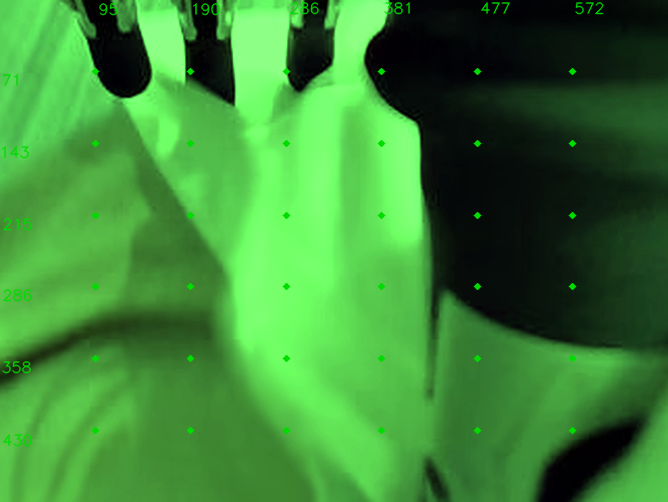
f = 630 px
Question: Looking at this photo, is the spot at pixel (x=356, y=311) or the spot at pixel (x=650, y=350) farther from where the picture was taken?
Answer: the spot at pixel (x=356, y=311)

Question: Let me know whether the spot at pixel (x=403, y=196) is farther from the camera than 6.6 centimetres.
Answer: yep

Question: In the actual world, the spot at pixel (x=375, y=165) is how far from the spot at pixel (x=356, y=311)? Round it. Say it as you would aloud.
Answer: three centimetres

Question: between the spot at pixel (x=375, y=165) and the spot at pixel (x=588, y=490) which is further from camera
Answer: the spot at pixel (x=375, y=165)

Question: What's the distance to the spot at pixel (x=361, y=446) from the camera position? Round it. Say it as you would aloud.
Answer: ten centimetres

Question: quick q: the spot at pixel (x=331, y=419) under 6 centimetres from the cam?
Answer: nope

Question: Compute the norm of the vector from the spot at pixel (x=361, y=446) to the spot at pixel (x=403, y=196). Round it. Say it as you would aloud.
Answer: five centimetres

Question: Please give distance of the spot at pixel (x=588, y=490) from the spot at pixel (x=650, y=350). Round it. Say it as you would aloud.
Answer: two centimetres

